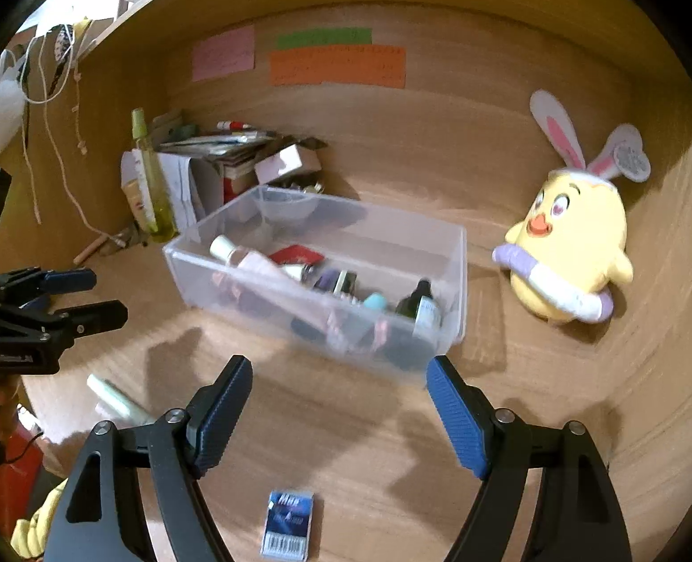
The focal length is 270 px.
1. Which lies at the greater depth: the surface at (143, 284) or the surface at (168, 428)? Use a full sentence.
Of the surface at (143, 284) and the surface at (168, 428), the more remote from the camera is the surface at (143, 284).
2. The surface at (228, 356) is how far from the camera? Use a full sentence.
The camera's distance to the surface at (228, 356) comes out to 222 millimetres.
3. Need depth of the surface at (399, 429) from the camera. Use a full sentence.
In this image, the depth of the surface at (399, 429) is roughly 180 millimetres.
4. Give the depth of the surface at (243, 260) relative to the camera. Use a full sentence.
In camera coordinates, the surface at (243, 260) has a depth of 242 millimetres.
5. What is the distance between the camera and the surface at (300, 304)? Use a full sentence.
In this image, the depth of the surface at (300, 304) is roughly 192 millimetres.
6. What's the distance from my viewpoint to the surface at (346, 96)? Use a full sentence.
The camera sees the surface at (346, 96) at a depth of 327 millimetres.
